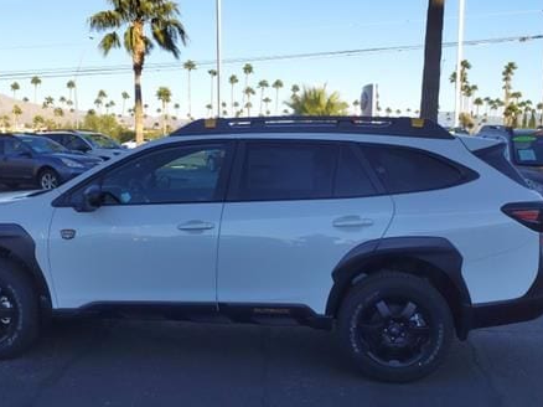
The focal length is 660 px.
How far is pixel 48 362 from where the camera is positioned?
4791 millimetres

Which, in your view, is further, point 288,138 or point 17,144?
point 17,144

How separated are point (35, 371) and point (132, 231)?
125 centimetres

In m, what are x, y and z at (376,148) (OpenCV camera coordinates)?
(0.71, -0.38, 4.60)

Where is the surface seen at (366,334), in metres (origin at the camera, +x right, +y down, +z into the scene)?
(0.63, 0.88, 4.46)

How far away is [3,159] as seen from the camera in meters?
18.0

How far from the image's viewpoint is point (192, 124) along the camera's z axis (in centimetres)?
492

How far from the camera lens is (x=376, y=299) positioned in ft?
14.5

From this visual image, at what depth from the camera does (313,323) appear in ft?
14.8

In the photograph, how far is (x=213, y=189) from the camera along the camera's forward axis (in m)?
4.60

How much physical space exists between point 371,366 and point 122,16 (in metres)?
26.6

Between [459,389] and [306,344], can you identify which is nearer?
[459,389]

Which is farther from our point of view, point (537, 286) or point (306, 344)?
point (306, 344)

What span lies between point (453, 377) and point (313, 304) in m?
1.15

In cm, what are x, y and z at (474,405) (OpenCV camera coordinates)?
(127, 127, 421)

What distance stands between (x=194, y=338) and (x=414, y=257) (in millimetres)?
2032

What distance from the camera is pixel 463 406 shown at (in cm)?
418

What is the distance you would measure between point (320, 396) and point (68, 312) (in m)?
1.88

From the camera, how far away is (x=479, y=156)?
4639 millimetres

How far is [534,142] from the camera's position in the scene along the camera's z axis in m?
11.0

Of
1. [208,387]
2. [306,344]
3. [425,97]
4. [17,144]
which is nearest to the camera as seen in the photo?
[208,387]

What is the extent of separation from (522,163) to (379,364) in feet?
23.4

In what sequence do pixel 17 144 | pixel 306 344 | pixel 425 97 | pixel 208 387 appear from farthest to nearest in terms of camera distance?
pixel 17 144
pixel 425 97
pixel 306 344
pixel 208 387
